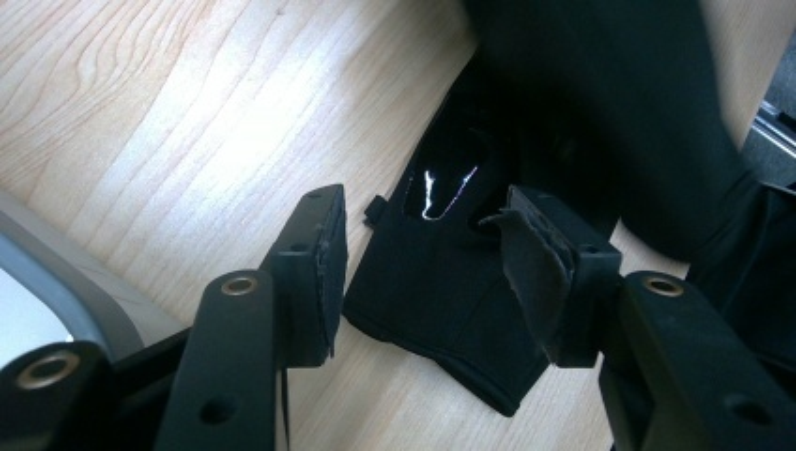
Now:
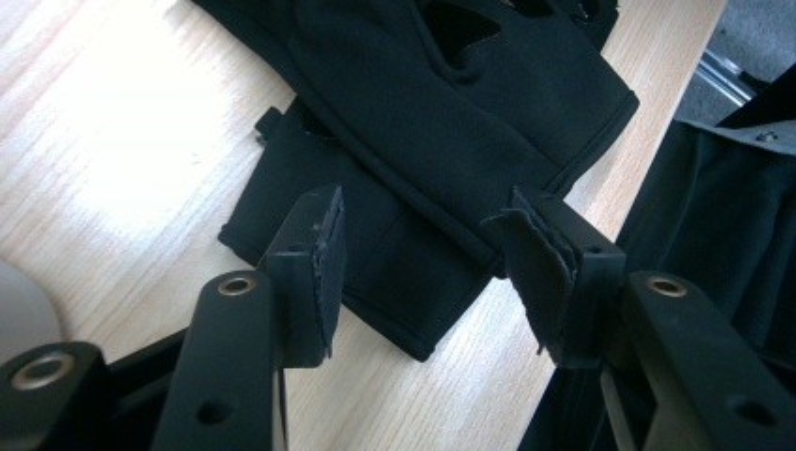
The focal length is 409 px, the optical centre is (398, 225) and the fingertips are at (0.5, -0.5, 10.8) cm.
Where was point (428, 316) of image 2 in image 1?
[514, 373]
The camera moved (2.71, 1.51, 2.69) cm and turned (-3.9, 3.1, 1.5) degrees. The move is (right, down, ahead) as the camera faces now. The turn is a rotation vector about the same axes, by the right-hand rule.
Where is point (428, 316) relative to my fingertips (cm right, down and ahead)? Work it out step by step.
In image 1: (514, 373)
Lens distortion: small
With the camera's turn undone = (514, 373) rotated by (3.9, -3.1, -1.5) degrees = (492, 338)
Disparity in x = 492 - 428 = 64 px
Pixels from centre = 492 - 398 = 94 px
Depth = (focal length × move right - pixels from centre × move ahead) / disparity = (409 × 2.71 - 94 × 2.69) / 64 = (1108.39 - 252.86) / 64 = 855.53 / 64 = 13.4 cm
Right of the camera = (x - centre x) × depth / focal length = (428 - 398) × 13.4 / 409 = 1.0 cm
Down from the camera = (y - centre y) × depth / focal length = (316 - 225) × 13.4 / 409 = 3.0 cm
From the fingertips = (right, down, depth) - fingertips = (1.0, 3.0, 13.4) - (0.5, -0.5, 10.8) = (0.5, 3.5, 2.6) cm
Between the fingers? no
